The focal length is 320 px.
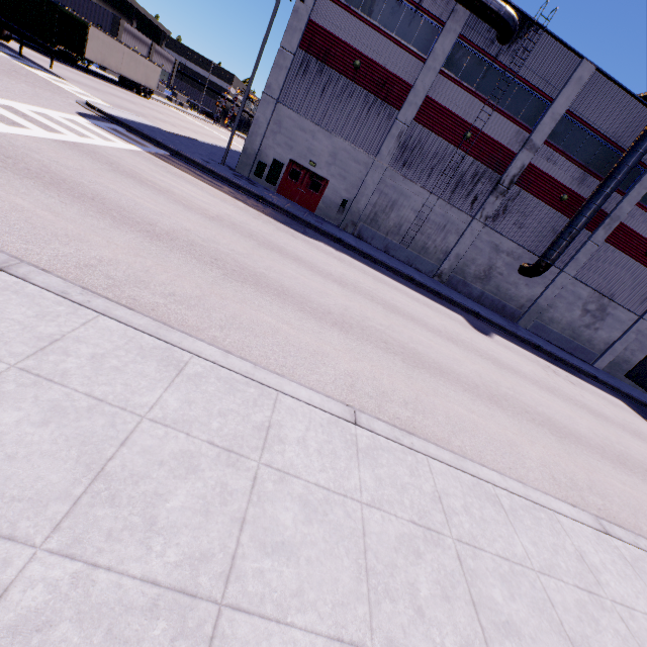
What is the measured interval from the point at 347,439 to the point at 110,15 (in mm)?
62083

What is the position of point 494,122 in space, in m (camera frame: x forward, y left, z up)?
(20.34, -10.78, 12.62)

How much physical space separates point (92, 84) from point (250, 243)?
2804 centimetres

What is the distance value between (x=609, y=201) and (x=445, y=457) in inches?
1039

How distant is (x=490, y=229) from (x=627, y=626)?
23132 mm

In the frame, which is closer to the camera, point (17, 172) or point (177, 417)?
point (177, 417)

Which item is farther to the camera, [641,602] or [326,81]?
[326,81]

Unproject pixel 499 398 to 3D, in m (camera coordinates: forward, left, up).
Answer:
(9.66, -5.27, -2.25)

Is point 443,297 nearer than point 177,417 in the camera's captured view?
No

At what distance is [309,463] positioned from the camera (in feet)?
12.3

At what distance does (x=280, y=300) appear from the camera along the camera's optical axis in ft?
26.1

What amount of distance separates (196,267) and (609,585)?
8.84m

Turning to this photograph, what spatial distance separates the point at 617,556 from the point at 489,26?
82.0ft

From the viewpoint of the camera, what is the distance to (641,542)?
5887mm

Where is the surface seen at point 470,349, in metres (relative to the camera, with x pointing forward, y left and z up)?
(12.97, -5.90, -1.03)

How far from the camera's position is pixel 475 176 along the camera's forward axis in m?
21.6

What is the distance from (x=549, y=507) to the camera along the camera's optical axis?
538cm

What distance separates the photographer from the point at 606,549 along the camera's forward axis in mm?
5191

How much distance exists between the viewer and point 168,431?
3234 millimetres

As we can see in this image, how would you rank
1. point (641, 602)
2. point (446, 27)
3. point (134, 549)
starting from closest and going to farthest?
1. point (134, 549)
2. point (641, 602)
3. point (446, 27)

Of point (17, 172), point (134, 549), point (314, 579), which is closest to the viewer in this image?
point (134, 549)

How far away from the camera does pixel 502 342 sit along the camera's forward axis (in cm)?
1770

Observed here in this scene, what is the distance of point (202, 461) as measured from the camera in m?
3.14
